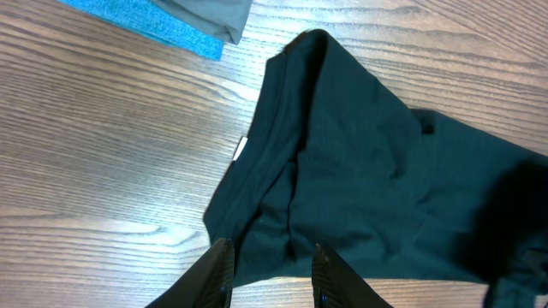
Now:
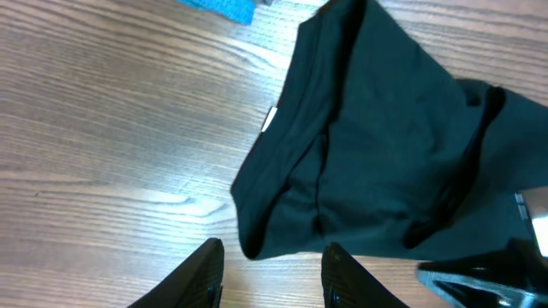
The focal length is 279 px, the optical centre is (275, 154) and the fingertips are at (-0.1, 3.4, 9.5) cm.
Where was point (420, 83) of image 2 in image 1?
[380, 113]
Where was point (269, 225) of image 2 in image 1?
[242, 251]
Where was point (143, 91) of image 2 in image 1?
[113, 123]
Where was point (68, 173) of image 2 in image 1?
[31, 206]
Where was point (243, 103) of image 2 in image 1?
[214, 133]
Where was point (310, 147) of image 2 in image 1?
[280, 174]
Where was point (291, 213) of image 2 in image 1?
[263, 239]
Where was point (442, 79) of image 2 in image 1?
[399, 109]
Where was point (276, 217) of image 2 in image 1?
[249, 243]
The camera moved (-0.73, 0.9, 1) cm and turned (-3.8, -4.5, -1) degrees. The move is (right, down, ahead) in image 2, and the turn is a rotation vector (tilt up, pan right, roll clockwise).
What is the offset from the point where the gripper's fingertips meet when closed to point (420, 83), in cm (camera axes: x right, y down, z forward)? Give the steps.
Same point in image 1: (380, 113)
Lens distortion: small
Corrected for the turn = (380, 113) rotated by (3.8, 4.5, 1) degrees = (408, 94)
Shift in x = 408 - 420 = -12 px
Pixels from centre = 408 - 275 = 133 px
Depth = (focal length × move right - pixels from centre × move ahead) / shift = (279 × (-0.73) - 133 × 1) / (-12) = (-203.67 - 133) / (-12) = -336.67 / (-12) = 28.1 cm
Right of the camera ≈ 14.8 cm
Down from the camera ≈ -7.3 cm
From the fingertips = (right, down, depth) - fingertips = (14.8, -7.3, 28.1) - (-0.1, 3.4, 9.5) = (14.9, -10.7, 18.6) cm
Between the fingers? no
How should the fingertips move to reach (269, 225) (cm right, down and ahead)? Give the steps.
Same point in image 1: (242, 251)
Lens distortion: small
Corrected for the turn = (242, 251) rotated by (3.8, 4.5, 1) degrees = (263, 230)
Shift in x = 263 - 269 = -6 px, too small to triangulate
Depth ≈ 30.4 cm
Right of the camera = (x - centre x) × depth / focal length = (269 - 275) × 30.4 / 279 = -0.7 cm
Down from the camera = (y - centre y) × depth / focal length = (225 - 154) × 30.4 / 279 = 7.7 cm
From the fingertips = (right, down, depth) - fingertips = (-0.7, 7.7, 30.4) - (-0.1, 3.4, 9.5) = (-0.6, 4.3, 20.9) cm
Between the fingers? no
